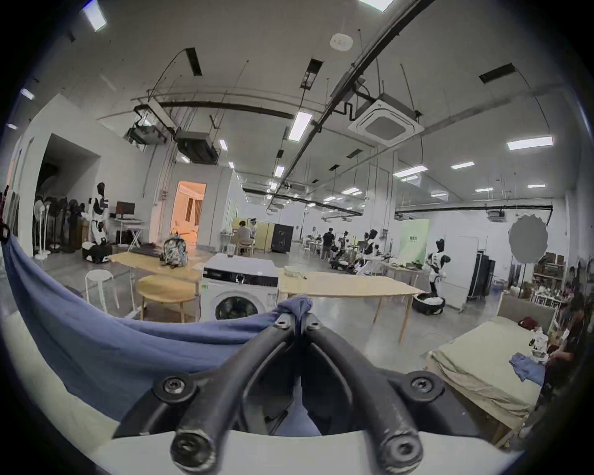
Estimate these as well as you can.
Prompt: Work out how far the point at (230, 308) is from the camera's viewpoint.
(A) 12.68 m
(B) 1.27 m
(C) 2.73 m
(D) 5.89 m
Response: (B) 1.27 m

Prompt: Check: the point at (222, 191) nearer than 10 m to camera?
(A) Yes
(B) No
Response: (A) Yes

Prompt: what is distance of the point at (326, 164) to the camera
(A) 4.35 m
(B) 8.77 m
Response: (B) 8.77 m

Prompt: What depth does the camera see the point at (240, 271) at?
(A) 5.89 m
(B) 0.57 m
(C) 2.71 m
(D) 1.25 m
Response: (D) 1.25 m

